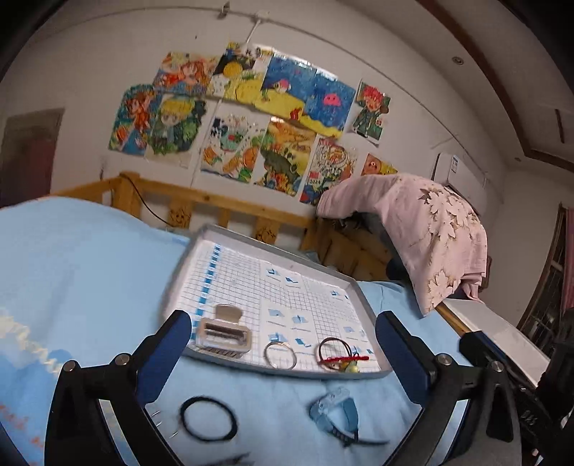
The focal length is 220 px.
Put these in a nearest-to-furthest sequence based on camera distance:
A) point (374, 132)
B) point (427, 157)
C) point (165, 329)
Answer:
point (165, 329) < point (374, 132) < point (427, 157)

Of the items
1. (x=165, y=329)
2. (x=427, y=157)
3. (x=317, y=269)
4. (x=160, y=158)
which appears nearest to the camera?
(x=165, y=329)

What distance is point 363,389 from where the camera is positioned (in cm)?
26.1

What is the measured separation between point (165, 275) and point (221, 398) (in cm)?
18.2

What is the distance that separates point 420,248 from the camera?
0.519 m

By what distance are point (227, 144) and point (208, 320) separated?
0.971m

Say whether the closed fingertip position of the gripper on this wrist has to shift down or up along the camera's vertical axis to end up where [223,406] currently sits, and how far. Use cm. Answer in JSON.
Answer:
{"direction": "down", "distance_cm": 12.6}

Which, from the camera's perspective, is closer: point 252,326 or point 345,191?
point 252,326

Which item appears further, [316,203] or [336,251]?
[316,203]

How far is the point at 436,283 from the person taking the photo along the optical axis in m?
0.450

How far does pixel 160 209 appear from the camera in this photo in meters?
0.981

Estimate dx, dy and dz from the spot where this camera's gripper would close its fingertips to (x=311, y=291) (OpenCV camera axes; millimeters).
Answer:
(55, 47, 295)

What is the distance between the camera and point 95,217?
0.261m

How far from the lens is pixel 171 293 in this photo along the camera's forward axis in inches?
9.48

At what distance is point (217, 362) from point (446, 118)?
2021 mm

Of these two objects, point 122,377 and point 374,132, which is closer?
point 122,377

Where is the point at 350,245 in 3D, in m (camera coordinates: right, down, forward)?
(0.297, -0.020, 0.960)

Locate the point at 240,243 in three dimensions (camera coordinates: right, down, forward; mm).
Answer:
(-84, -12, 421)

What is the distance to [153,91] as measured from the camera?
0.751m

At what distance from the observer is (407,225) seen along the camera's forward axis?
1.874 ft

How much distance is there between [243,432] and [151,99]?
4.193 ft

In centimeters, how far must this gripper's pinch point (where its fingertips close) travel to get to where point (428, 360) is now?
8.8

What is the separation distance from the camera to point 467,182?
1.202m

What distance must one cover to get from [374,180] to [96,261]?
83.8 centimetres

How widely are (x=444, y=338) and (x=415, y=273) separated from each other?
0.190 meters

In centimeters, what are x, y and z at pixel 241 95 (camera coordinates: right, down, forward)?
(-20.6, -76.2, 88.4)

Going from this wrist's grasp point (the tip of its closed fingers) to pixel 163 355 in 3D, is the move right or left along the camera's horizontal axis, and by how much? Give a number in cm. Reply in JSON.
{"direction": "left", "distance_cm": 4.9}
